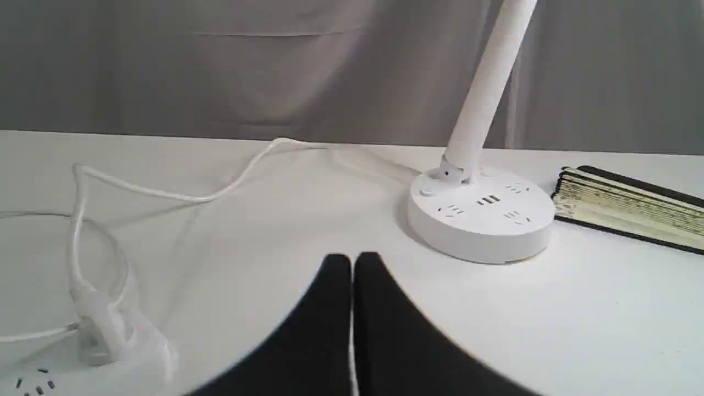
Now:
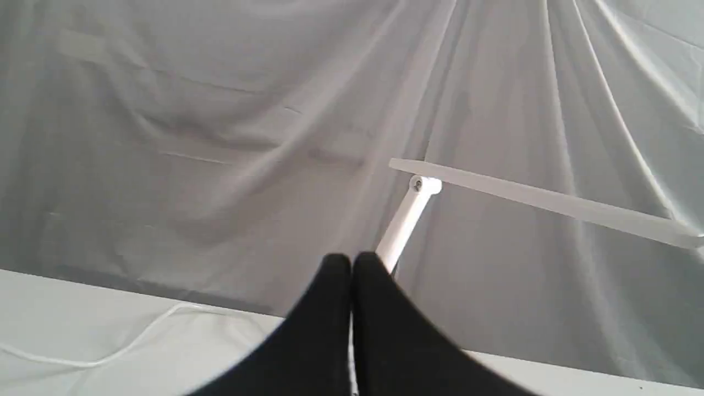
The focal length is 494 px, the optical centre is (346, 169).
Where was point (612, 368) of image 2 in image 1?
out of view
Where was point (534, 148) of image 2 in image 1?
out of view
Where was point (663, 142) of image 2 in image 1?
out of view
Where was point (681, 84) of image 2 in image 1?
out of view
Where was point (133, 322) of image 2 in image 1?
[236, 163]
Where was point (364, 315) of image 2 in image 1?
on the gripper
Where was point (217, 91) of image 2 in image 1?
out of view
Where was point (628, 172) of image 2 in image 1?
out of view
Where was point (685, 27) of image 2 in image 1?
out of view
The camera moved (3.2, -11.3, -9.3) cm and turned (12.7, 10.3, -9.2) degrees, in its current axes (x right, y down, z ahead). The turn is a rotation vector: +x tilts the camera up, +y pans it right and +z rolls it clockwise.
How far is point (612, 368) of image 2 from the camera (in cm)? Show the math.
Same point in image 1: out of view, so can't triangulate
Depth ≈ 150.5 cm
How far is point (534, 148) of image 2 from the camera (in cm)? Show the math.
Same point in image 1: out of view, so can't triangulate
Depth ≈ 147.3 cm
